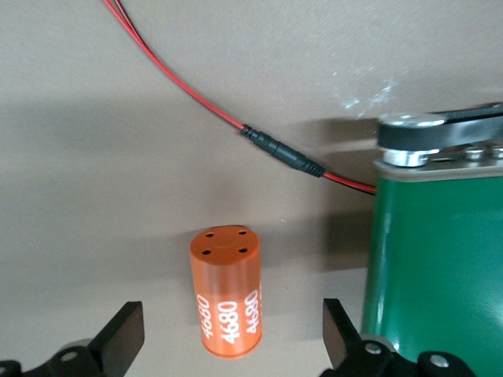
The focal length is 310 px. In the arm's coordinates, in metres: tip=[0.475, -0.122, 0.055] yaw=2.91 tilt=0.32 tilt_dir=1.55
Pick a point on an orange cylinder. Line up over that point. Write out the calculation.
Orange cylinder: pixel (224, 251)
Spot straight below the gripper: (234, 281)
Offset right in the image ≈ -0.005 m
Offset up in the image ≈ 0.014 m
Image right, in the arm's axes = (cos(yaw), sin(yaw)) = (cos(2.91), sin(2.91)) = (-0.973, 0.230)
Image up, in the arm's axes = (-sin(yaw), cos(yaw)) = (-0.230, -0.973)
Move = offset right * image right + offset up * image up = -0.005 * (-0.973, 0.230) + 0.014 * (-0.230, -0.973) = (0.002, -0.015) m
Goal = tip + move = (0.475, -0.122) + (0.002, -0.015) = (0.477, -0.137) m
Length of the move = sqrt(0.002^2 + (-0.015)^2) = 0.015 m
Lined up before moving (within 0.02 m)? 0.015 < 0.02, so yes
